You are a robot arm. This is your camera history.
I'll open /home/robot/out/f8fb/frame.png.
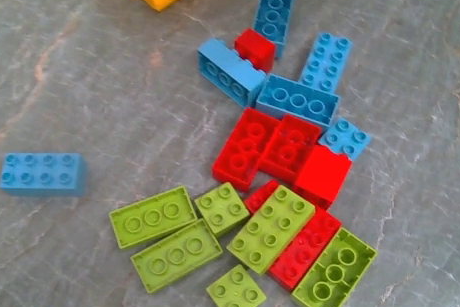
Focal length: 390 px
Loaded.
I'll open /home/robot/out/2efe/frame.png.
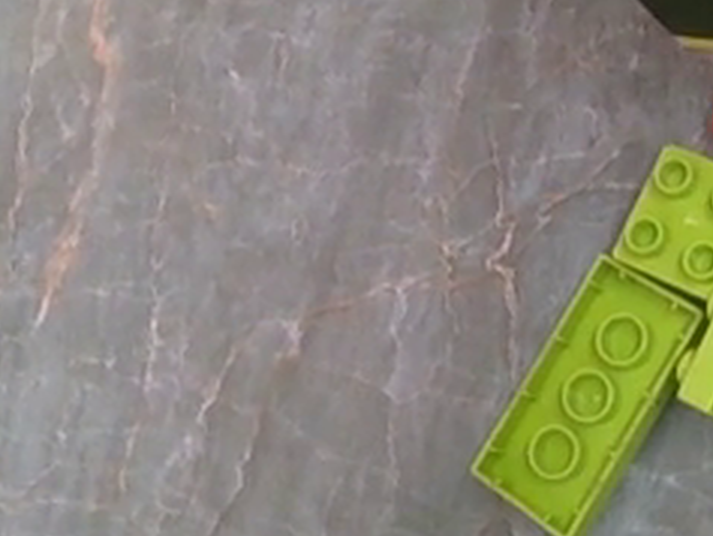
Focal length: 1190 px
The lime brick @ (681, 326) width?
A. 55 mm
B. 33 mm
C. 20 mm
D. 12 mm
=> B. 33 mm
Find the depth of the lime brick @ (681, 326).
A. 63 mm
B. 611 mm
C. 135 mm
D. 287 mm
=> D. 287 mm
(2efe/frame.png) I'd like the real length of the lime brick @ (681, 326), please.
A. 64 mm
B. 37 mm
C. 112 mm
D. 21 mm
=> A. 64 mm
